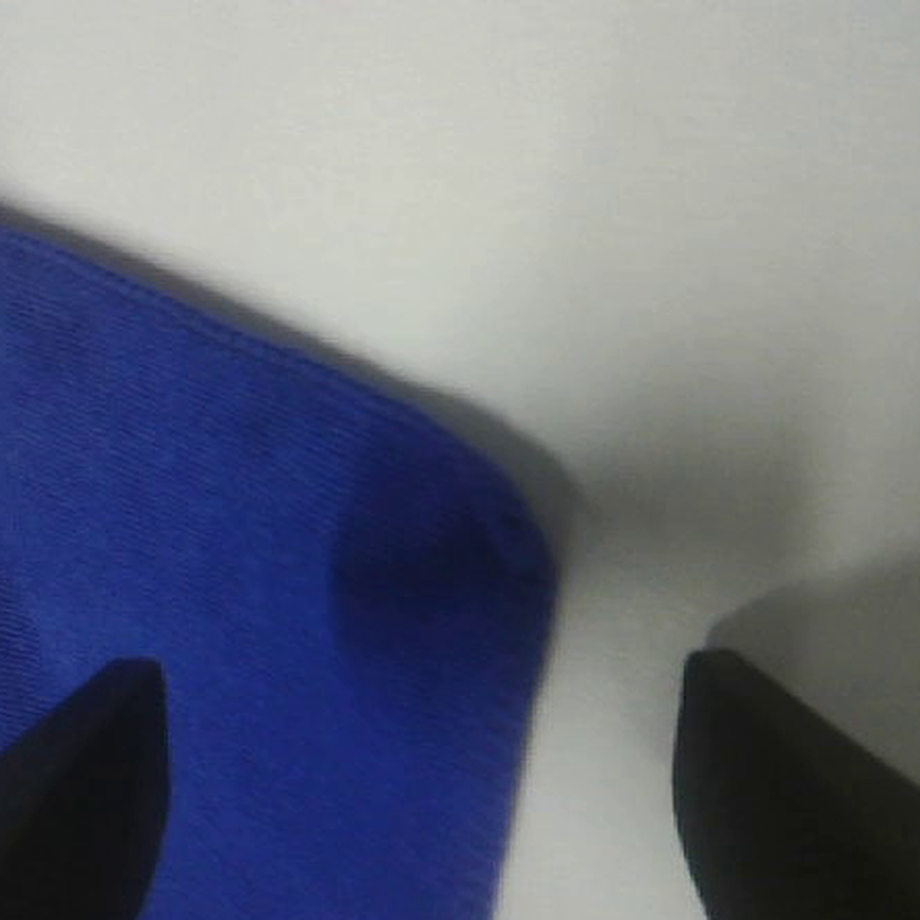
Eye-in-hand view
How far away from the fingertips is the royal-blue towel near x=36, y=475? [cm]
Around 8.5 cm.
